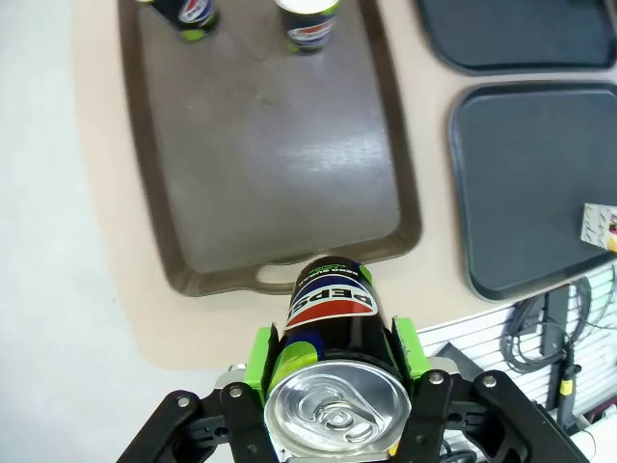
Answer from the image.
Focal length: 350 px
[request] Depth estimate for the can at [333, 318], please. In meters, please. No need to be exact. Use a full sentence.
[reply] The depth of the can at [333, 318] is 0.12 m.
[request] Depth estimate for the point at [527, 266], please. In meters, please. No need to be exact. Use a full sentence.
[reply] The depth of the point at [527, 266] is 0.40 m.
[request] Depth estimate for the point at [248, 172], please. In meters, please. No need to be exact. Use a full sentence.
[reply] The depth of the point at [248, 172] is 0.36 m.
